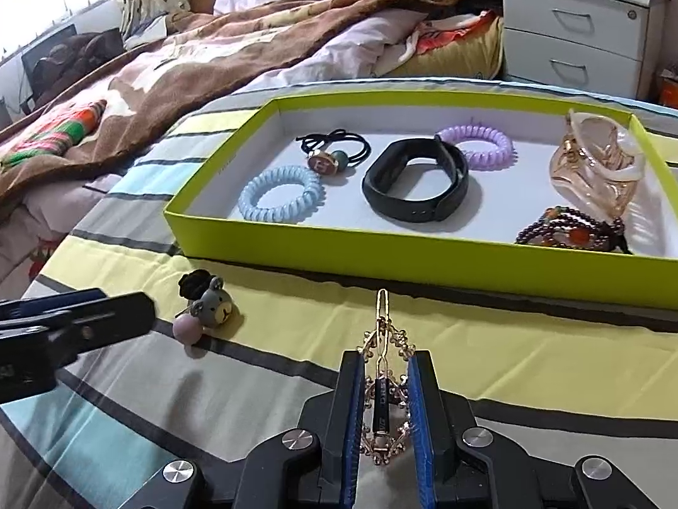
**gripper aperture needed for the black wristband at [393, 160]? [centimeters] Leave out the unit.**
5.8

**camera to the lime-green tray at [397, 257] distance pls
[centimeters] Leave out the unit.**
16.5

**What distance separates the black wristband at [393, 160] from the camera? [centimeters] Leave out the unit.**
21.9

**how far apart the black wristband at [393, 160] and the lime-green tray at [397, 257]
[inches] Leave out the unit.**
3.1

